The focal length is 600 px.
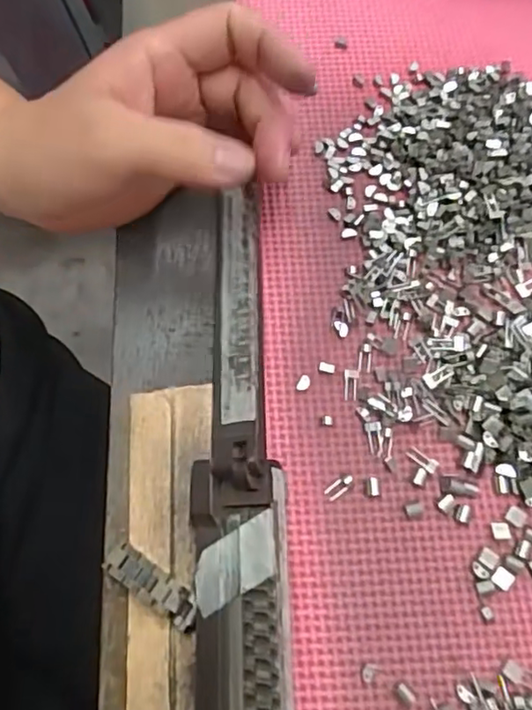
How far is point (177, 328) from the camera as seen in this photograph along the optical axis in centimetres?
26.8

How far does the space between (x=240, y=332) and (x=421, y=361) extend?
0.077 m

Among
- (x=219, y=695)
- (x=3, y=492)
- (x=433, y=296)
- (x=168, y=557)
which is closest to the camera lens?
(x=219, y=695)

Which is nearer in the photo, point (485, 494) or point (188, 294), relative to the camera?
point (485, 494)

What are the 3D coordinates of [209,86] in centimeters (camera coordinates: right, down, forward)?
(-2.3, -10.9, 23.3)

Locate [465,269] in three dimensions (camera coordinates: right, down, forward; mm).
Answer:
(87, -39, 270)

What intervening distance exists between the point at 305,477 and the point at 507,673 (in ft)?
0.311

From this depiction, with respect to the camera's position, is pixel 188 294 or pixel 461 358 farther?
pixel 188 294

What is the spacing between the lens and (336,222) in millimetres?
272

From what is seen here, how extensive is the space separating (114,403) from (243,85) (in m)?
0.142

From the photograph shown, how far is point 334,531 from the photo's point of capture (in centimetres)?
23.4

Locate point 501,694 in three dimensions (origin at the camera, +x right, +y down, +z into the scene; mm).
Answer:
(80, 117, 222)

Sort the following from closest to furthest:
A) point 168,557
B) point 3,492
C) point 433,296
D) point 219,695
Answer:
point 219,695 < point 168,557 < point 433,296 < point 3,492

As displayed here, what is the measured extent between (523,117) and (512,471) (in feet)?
0.518

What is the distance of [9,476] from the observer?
1.073ft

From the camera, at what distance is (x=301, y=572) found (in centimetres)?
22.9

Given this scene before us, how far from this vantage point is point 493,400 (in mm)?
248

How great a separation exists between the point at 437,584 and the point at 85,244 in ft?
2.952

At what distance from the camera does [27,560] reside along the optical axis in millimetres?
326

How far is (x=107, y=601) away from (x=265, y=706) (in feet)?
0.229

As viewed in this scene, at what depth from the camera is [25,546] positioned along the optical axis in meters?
0.326

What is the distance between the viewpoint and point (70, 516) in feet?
1.102

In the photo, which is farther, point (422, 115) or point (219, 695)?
point (422, 115)
